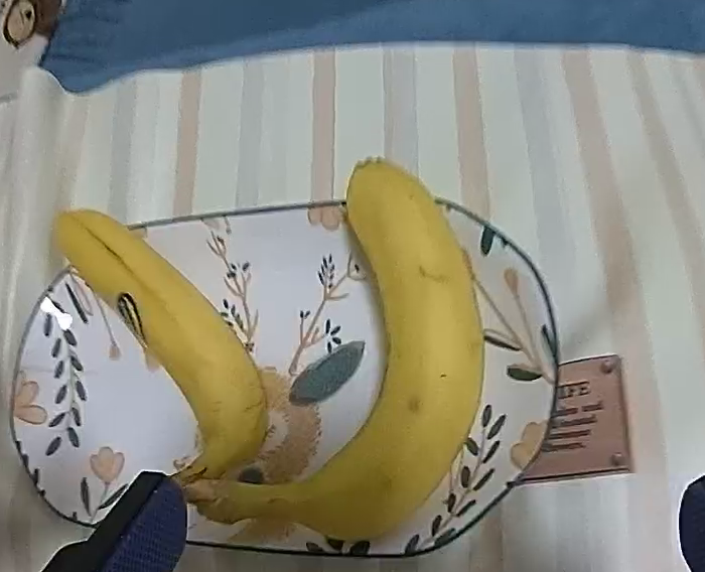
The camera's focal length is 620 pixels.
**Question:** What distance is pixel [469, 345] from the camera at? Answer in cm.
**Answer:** approx. 23.8 centimeters

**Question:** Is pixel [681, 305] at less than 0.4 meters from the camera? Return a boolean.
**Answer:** true

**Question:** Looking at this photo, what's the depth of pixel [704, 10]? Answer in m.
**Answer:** approx. 0.336 meters

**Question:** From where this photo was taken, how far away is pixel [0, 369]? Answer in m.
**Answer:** approx. 0.296 meters

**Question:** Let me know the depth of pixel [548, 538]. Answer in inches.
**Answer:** approx. 8.6 inches

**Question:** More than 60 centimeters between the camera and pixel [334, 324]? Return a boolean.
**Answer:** false

